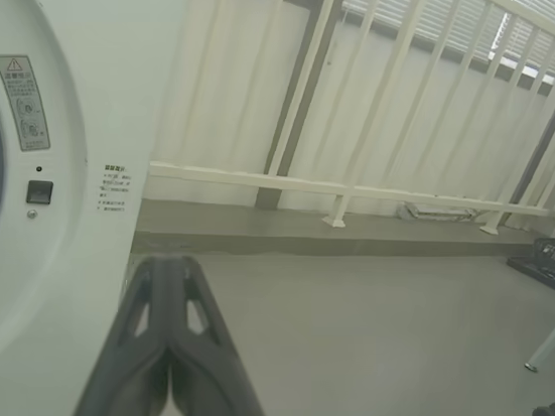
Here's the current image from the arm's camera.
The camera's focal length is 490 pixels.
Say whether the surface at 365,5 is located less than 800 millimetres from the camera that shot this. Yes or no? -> No.
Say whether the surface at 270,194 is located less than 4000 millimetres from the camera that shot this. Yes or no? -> Yes.
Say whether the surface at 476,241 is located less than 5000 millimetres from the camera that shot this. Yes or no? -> Yes.
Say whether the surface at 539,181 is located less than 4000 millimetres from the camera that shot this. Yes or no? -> Yes.
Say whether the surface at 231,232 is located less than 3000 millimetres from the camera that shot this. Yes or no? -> Yes.
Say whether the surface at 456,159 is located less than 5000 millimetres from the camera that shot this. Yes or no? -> Yes.
